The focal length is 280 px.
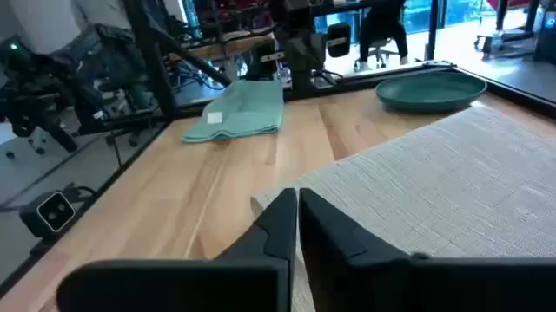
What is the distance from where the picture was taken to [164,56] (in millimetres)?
712

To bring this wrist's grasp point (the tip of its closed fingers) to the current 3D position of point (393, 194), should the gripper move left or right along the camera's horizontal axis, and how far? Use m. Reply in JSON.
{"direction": "right", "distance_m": 0.128}

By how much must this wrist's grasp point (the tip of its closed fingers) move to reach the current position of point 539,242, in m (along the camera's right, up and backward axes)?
(0.224, -0.058, -0.142)

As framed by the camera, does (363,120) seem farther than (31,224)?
Yes

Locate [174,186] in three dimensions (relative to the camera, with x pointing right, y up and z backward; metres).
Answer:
(-0.169, -0.047, -0.456)

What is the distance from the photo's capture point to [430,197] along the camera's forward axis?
1.073ft

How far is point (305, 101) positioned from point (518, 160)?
0.453 metres

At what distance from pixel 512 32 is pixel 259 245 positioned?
5.018 meters

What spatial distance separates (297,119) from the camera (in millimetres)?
621

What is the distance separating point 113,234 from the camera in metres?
0.372

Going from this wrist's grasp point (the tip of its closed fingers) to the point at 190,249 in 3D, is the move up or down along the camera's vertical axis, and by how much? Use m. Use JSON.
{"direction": "down", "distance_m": 0.087}

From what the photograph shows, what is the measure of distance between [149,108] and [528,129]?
33.35 inches

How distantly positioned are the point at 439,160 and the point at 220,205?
1.008 ft

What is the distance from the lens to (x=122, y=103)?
86.1 centimetres

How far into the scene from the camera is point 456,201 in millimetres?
313

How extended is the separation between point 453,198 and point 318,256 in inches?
12.10

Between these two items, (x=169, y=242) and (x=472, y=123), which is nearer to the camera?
(x=169, y=242)

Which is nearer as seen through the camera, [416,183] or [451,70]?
[416,183]

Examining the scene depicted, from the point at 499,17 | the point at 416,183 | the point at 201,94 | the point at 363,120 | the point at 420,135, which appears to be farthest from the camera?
the point at 499,17

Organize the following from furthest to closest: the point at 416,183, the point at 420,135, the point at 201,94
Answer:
the point at 201,94, the point at 420,135, the point at 416,183

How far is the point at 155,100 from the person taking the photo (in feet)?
2.546

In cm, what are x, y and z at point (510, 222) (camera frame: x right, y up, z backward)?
(22.9, -6.4, -27.6)

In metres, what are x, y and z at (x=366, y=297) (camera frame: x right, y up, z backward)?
(0.015, -0.024, -0.047)

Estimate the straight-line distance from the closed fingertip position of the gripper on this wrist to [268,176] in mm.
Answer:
326

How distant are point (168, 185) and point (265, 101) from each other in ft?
1.011

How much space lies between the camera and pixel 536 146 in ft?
1.220

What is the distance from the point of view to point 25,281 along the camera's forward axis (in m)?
0.324
